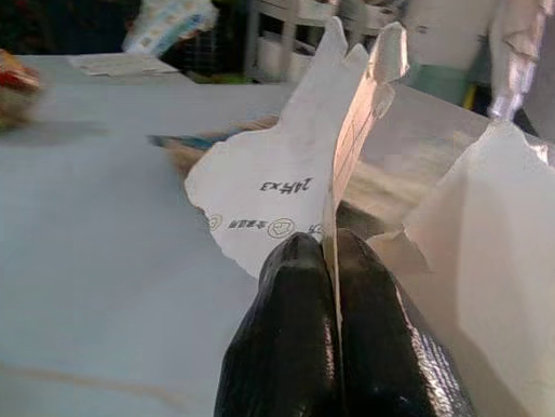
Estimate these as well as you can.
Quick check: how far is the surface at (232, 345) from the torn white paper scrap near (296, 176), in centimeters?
7.3 cm.
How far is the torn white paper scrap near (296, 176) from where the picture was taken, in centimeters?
13.1 cm.
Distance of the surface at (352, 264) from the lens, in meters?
0.074 m.
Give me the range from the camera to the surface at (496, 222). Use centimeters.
10.4 cm.
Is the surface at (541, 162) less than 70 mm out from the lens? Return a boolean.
False
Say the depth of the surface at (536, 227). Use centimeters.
9.8 cm.
